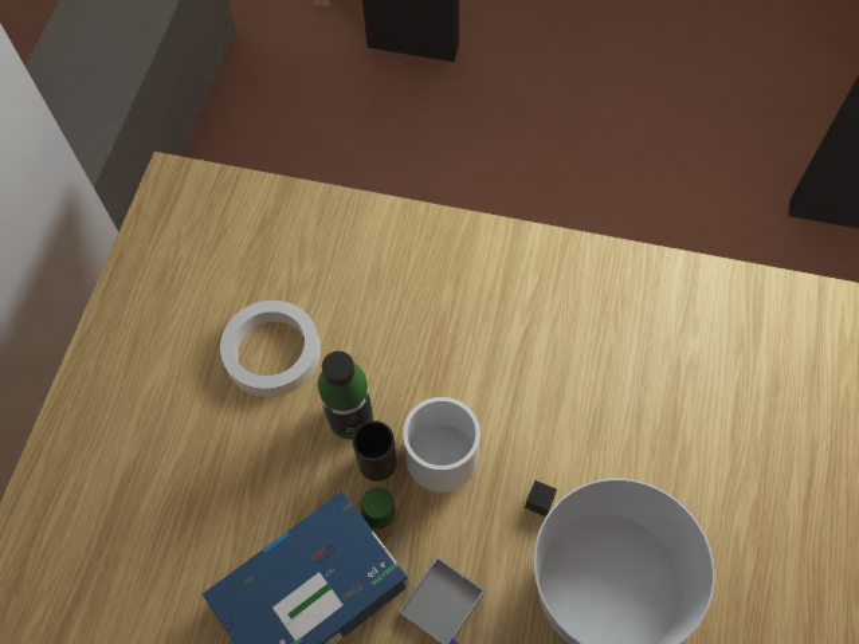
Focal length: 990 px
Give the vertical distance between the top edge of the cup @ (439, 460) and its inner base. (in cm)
6.8 centimeters
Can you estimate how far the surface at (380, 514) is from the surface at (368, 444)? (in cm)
8.4 centimeters
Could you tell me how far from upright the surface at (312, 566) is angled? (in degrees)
90°
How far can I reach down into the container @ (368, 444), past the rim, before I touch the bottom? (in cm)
6.4 centimeters
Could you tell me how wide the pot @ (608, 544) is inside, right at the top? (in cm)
15.6 centimeters
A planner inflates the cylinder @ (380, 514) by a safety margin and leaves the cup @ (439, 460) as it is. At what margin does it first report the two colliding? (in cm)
3.3 centimeters
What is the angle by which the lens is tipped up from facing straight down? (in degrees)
27°
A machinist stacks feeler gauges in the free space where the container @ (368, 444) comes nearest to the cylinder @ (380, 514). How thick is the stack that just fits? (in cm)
1.7 centimeters
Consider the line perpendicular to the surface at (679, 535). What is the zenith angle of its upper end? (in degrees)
83°
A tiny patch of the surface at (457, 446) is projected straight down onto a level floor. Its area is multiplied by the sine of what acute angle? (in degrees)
90°
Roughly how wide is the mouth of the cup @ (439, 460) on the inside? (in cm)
6.6 centimeters
